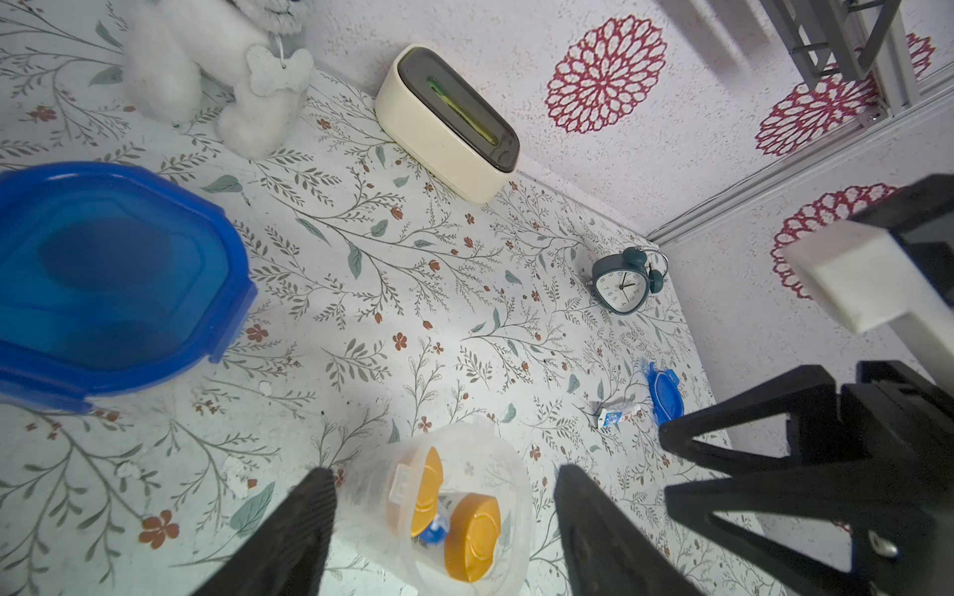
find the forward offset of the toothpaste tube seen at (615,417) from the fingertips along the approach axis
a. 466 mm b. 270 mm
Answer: b
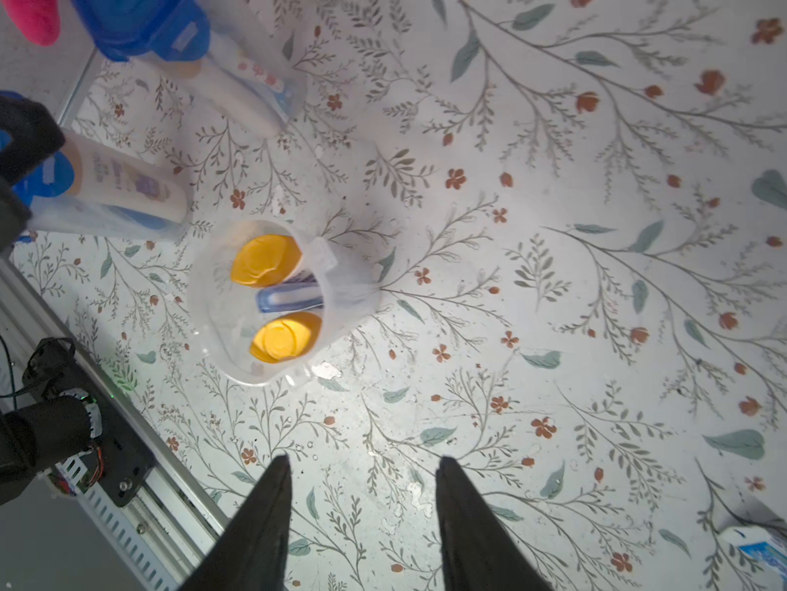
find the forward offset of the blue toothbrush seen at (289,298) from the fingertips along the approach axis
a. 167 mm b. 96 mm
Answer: b
